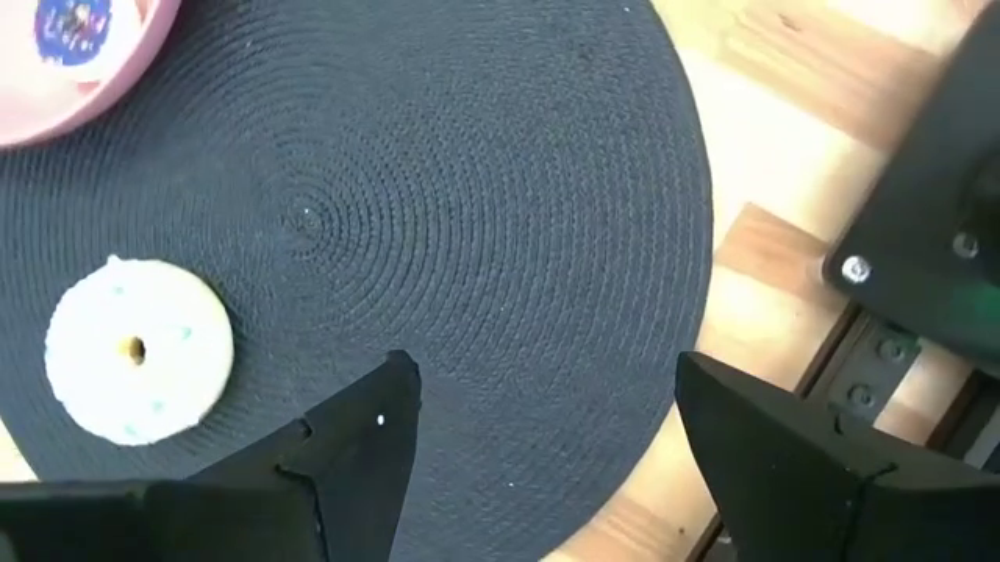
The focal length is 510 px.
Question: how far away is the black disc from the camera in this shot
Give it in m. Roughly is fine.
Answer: ~0.24 m

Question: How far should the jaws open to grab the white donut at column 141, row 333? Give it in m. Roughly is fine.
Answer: ~0.08 m

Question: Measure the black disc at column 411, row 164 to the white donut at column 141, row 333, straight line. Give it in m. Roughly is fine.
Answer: ~0.14 m

